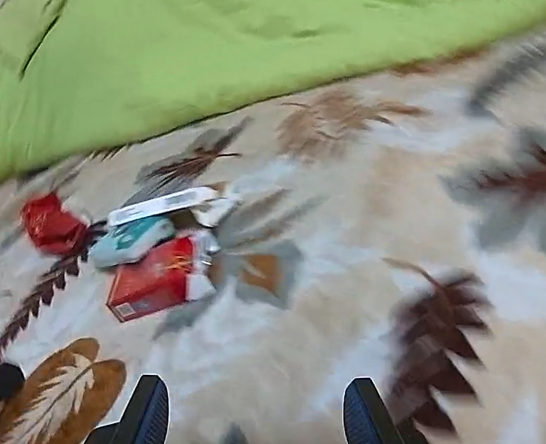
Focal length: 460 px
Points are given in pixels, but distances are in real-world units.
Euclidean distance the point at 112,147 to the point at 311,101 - 30.6 cm
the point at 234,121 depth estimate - 54.4 cm
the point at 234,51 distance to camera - 57.9 cm
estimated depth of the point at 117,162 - 58.7 cm
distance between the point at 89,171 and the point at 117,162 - 5.3 cm
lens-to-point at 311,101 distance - 50.8 cm
